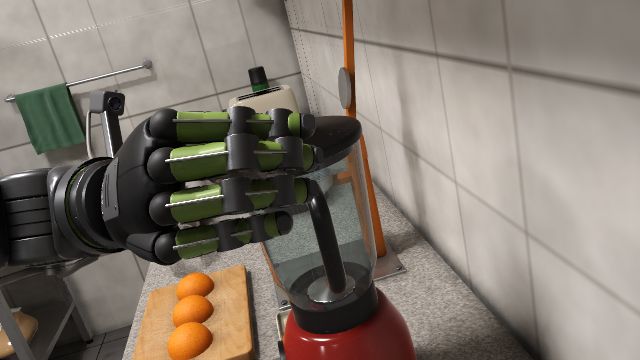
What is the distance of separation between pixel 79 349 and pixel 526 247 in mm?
2452

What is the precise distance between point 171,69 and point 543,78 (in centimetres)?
201.2

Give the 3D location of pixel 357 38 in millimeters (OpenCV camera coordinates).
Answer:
(84, -318, 1161)

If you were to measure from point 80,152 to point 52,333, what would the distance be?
0.786 m

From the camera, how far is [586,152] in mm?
460

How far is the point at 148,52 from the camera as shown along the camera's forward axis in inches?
87.80

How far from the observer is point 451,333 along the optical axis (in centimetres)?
75.6

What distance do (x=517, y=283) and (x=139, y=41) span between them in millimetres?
1985

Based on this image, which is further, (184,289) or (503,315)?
(184,289)

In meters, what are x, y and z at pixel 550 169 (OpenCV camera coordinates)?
(0.234, -0.011, 0.525)

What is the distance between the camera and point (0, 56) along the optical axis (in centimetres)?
213.3

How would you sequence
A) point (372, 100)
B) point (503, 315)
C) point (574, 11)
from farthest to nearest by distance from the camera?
point (372, 100) > point (503, 315) > point (574, 11)

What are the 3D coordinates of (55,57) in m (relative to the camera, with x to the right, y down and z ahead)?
(-1.112, -0.515, 2.171)

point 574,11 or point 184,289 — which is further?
point 184,289

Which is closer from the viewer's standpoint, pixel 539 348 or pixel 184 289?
pixel 539 348

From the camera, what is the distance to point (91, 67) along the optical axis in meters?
2.208

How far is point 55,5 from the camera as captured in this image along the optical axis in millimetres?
2113

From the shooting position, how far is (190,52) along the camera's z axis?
7.417 ft

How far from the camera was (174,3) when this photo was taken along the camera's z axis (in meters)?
2.191

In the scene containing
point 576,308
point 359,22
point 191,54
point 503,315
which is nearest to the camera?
point 576,308

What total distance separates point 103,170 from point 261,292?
2.255 feet

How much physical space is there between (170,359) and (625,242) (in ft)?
2.186

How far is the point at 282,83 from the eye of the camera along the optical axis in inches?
93.39
